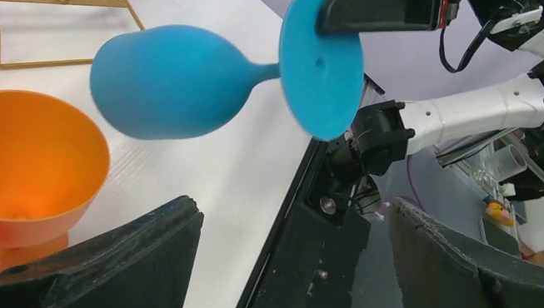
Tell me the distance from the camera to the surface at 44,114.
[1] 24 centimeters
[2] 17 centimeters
[1]
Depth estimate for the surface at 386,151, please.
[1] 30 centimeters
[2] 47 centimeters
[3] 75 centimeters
[2]
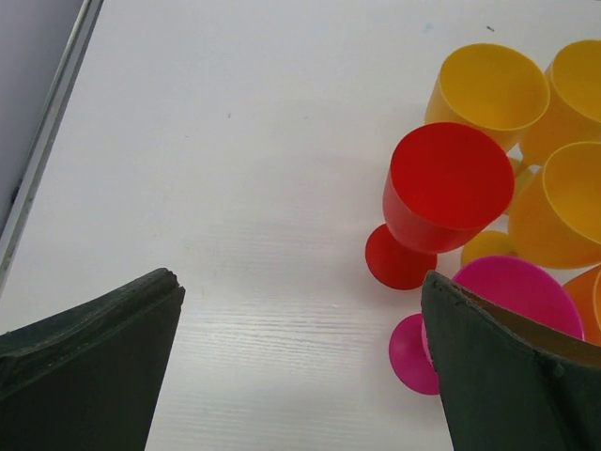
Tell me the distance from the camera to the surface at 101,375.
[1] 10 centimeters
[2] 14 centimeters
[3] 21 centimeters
[1]
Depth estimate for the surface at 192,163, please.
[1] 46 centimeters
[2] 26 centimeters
[1]
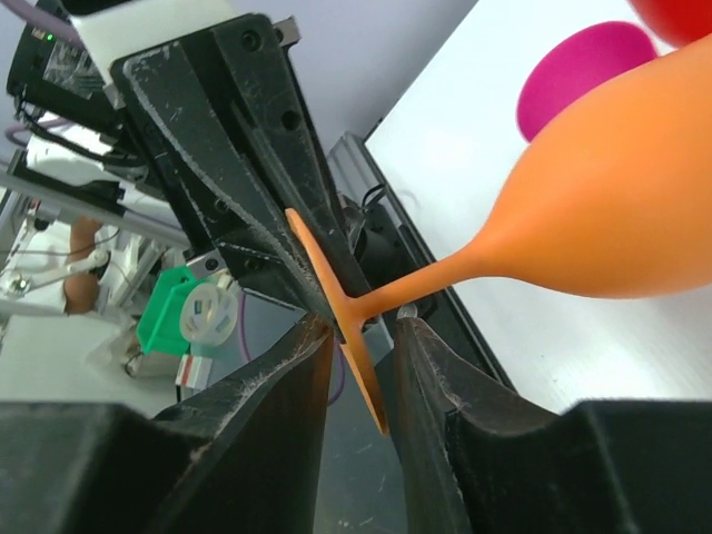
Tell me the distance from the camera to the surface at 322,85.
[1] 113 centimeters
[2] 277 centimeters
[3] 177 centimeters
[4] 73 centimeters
[4]
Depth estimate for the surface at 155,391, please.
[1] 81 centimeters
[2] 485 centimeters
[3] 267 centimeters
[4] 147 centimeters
[3]
